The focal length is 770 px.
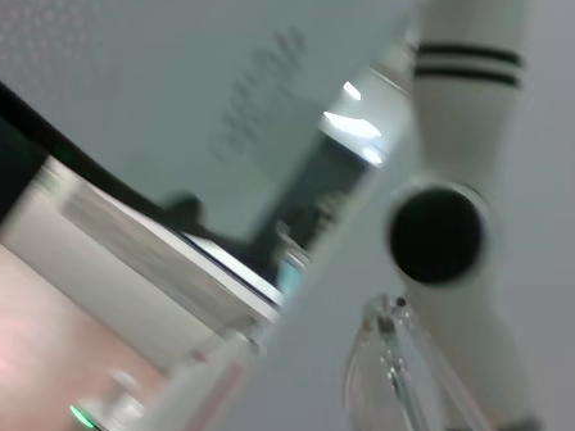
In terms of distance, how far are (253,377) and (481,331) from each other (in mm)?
447

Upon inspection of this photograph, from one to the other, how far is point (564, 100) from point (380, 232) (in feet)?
0.724

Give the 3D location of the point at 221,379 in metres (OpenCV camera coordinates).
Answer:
(-0.151, 0.374, 1.777)

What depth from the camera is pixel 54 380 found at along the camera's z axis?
2.617m

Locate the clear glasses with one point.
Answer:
(395, 409)

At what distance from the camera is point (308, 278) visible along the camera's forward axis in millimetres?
823

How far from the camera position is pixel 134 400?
209.1 cm

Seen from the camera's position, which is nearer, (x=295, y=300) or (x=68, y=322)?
(x=295, y=300)

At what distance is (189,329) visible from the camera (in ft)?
11.325

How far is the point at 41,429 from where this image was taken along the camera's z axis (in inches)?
90.06

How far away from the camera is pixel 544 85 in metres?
0.776

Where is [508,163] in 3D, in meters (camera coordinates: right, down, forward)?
(0.219, -0.052, 0.776)

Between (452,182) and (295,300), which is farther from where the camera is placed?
(295,300)

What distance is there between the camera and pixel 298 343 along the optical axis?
2.676 ft

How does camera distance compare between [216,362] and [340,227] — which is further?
[216,362]

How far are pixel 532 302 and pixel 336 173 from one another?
8.947 feet

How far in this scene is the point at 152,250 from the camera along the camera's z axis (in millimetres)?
3598

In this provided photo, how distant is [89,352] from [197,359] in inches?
50.12
